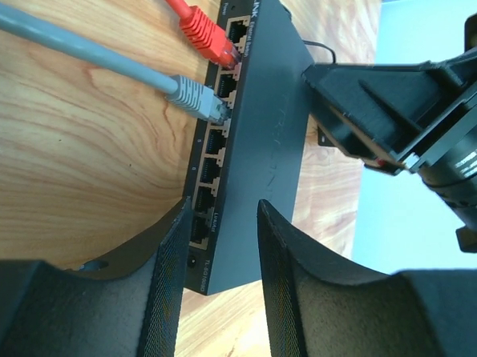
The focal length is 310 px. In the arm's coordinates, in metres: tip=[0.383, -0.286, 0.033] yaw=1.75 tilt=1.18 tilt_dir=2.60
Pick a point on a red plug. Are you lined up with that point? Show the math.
Red plug: at (205, 34)
Spot straight below the gripper: (223, 210)
Offset right in the picture ≈ -0.008 m
Offset up in the picture ≈ 0.080 m
Picture right, in the arm's axes = (cos(yaw), sin(yaw)) = (cos(1.75), sin(1.75)) = (-0.178, 0.984)
Picture up, in the arm's axes = (-sin(yaw), cos(yaw)) = (-0.984, -0.178)
Move = offset right × picture right + offset up × picture up = -0.008 × (-0.178, 0.984) + 0.080 × (-0.984, -0.178) = (-0.077, -0.022) m
Goal = tip + move = (0.383, -0.286) + (-0.077, -0.022) = (0.306, -0.308) m
Length of the move = √((-0.077)² + (-0.022)²) = 0.080 m
Lined up (within 0.02 m)? 0.080 ≥ 0.02, so no
